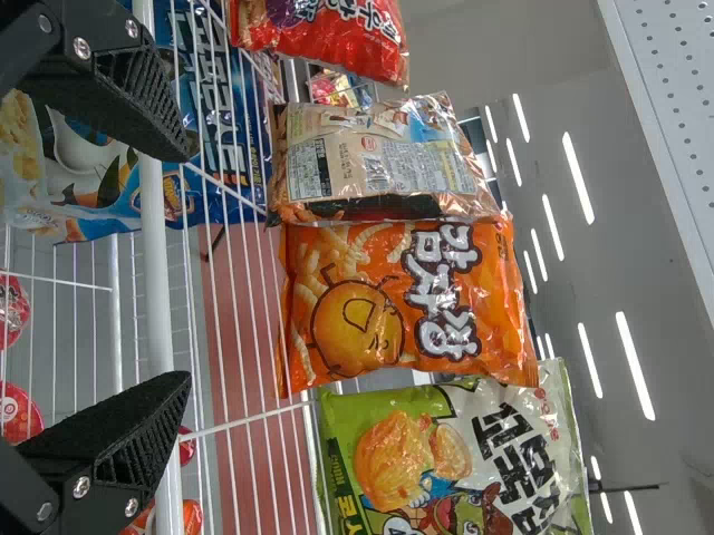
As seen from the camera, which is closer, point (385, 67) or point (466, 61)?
point (385, 67)

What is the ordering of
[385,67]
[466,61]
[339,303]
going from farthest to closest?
[466,61]
[385,67]
[339,303]

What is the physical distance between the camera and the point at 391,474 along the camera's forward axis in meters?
0.36

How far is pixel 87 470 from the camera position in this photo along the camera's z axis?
0.10 metres

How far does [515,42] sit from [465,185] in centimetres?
191.5

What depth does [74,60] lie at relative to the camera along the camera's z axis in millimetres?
101

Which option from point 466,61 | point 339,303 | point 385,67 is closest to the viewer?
point 339,303

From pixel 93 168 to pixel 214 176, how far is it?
115mm

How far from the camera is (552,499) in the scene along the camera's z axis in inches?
14.41

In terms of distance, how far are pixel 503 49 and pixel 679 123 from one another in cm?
187.2

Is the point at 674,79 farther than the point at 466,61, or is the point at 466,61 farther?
the point at 466,61

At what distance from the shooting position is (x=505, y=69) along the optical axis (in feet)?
7.02

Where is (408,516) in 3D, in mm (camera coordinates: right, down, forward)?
(38, 207, 358)

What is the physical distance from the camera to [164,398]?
0.471 ft

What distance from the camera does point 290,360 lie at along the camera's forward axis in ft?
1.21

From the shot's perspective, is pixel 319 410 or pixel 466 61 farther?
pixel 466 61

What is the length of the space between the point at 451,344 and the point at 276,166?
22.1cm

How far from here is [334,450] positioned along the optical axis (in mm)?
374

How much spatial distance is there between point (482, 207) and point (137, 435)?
0.34m

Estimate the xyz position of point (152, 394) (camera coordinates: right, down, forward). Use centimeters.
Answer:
(-7.0, 4.3, 14.6)

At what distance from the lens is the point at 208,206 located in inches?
17.03

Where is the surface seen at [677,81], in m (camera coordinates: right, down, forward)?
(0.282, -0.164, 0.389)

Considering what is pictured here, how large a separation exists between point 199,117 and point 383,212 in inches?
8.48
